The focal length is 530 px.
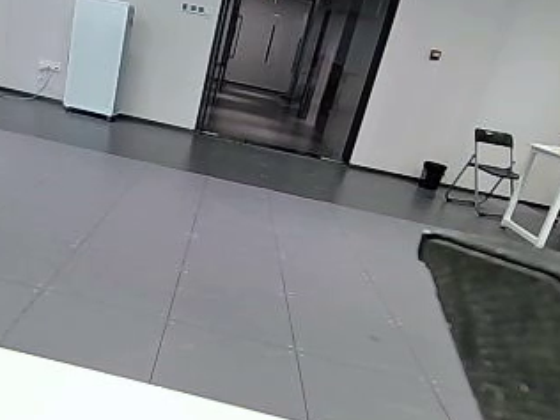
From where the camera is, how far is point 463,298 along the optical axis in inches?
3.68

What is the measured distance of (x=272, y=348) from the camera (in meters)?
1.683

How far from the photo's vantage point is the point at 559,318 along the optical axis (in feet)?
0.248

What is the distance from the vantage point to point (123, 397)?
1.344 feet

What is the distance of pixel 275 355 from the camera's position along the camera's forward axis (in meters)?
1.656

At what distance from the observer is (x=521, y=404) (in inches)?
3.19

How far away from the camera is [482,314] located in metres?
0.089

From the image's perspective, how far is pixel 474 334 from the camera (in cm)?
9.1
